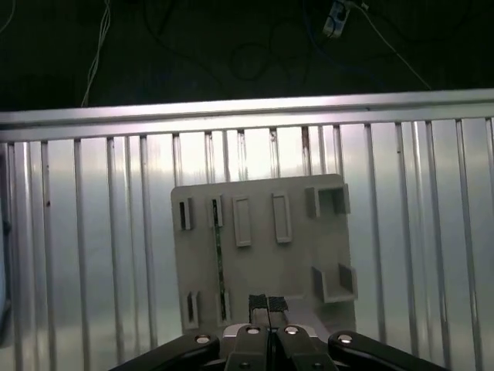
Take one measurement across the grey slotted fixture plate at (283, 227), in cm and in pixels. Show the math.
Actual size ≈ 20.5 cm
Edges: (177, 260), (348, 246)
Size in pixels = √((348 - 177)² + (260 - 246)²) = 172 px
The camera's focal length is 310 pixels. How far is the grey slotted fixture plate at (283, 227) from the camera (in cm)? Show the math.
Depth = focal length × actual size / size in pixels = 310 × 20.5 / 172 = 36.9 cm
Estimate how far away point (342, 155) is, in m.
0.38
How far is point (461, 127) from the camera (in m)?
0.39
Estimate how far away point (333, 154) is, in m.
0.38
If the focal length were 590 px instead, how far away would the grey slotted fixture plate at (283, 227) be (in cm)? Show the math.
Depth = focal length × actual size / size in pixels = 590 × 20.5 / 172 = 70.3 cm
